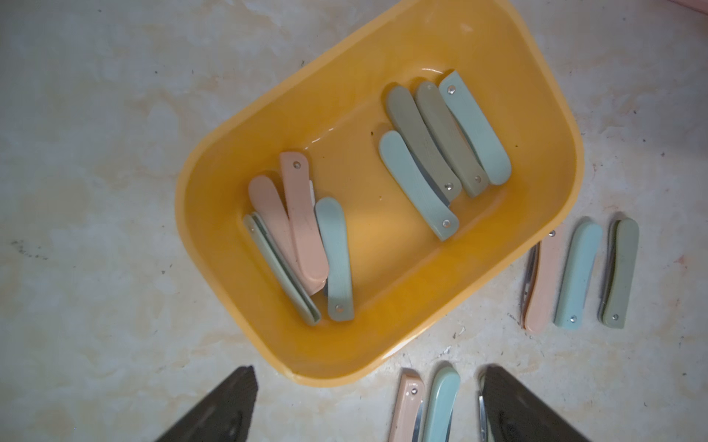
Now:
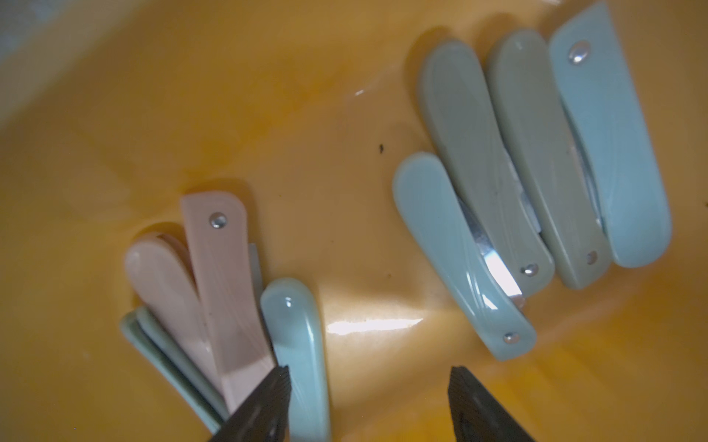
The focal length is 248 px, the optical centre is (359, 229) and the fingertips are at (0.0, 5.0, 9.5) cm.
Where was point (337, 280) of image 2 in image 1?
[354, 201]
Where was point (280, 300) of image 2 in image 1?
[325, 203]
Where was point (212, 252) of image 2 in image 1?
[293, 180]
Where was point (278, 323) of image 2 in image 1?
[323, 217]
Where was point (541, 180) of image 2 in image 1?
[446, 142]
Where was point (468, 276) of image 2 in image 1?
[419, 190]
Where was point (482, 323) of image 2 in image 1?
[431, 218]
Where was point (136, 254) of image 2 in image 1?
[255, 180]
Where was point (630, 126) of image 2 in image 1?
[479, 118]
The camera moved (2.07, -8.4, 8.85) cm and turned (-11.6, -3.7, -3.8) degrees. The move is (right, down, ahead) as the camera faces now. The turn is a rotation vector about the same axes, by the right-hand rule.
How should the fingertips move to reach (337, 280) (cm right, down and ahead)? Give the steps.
Match in image 1: (354, 201)
Lens distortion: small
Without the rotation = (354, 201) rotated by (11.6, 3.7, 3.8) degrees = (374, 148)
Shift in y = 148 - 280 = -132 px
Pixels from centre = 148 - 229 = -81 px
Depth = (focal length * move down - pixels from centre * move ahead) / shift = (248 * (-8.4) - (-81) * 8.85) / (-132) = (-2083.2 - (-716.85)) / (-132) = -1366.35 / (-132) = 10.4 cm
Right of the camera = (x - centre x) * depth / focal length = (337 - 359) * 10.4 / 248 = -0.9 cm
Down from the camera = (y - centre y) * depth / focal length = (280 - 229) * 10.4 / 248 = 2.1 cm
Offset = (right, down, depth) - fingertips = (-0.9, 2.1, 10.4) - (0.0, 5.0, 9.5) = (-0.9, -2.9, 0.9) cm
Between the fingers? no
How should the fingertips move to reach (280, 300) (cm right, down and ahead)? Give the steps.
Match in image 1: (325, 203)
Lens distortion: small
Without the rotation = (325, 203) rotated by (11.6, 3.7, 3.8) degrees = (344, 149)
Shift in y = 149 - 300 = -151 px
Pixels from centre = 149 - 229 = -80 px
Depth = (focal length * move down - pixels from centre * move ahead) / shift = (248 * (-8.4) - (-80) * 8.85) / (-151) = (-2083.2 - (-708)) / (-151) = -1375.2 / (-151) = 9.1 cm
Right of the camera ~ -2.9 cm
Down from the camera ~ 2.4 cm
Offset = (right, down, depth) - fingertips = (-2.9, 2.4, 9.1) - (0.0, 5.0, 9.5) = (-2.9, -2.6, -0.4) cm
Between the fingers? no
